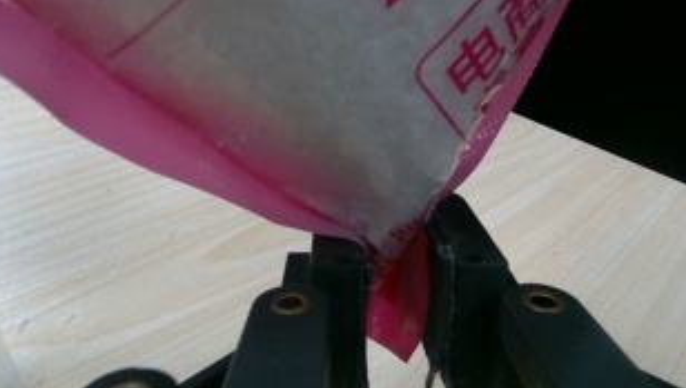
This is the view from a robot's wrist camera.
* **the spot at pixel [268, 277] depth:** 190 millimeters
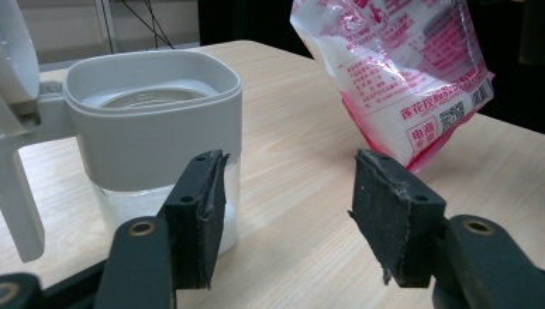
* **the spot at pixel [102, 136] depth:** 112 millimeters
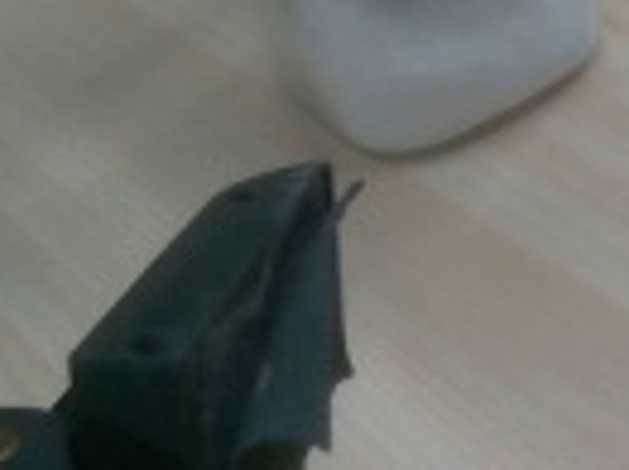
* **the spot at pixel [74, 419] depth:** 72 millimeters
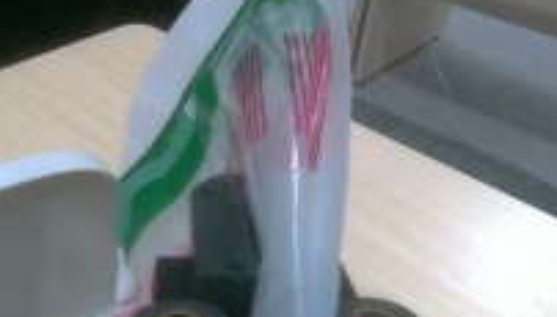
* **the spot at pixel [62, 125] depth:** 475 millimeters
